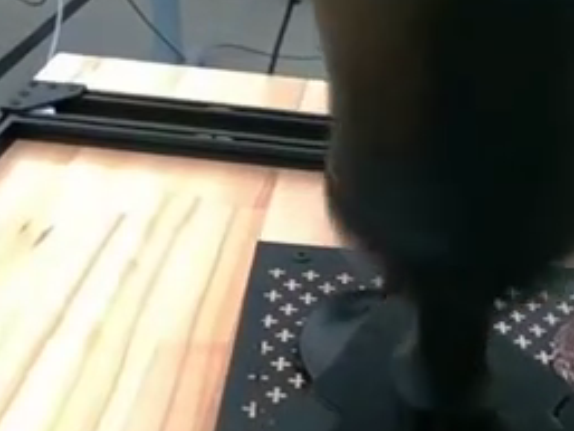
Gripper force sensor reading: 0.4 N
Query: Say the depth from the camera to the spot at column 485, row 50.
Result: The spot at column 485, row 50 sits about 2.4 inches away.
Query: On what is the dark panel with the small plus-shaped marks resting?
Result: On the wooden surface
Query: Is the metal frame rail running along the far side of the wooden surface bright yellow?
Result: No, the rail is black.
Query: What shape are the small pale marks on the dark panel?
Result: The small pale marks are shaped like plus signs.
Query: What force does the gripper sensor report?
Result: The gripper sensor reports a force of 0.4 N.
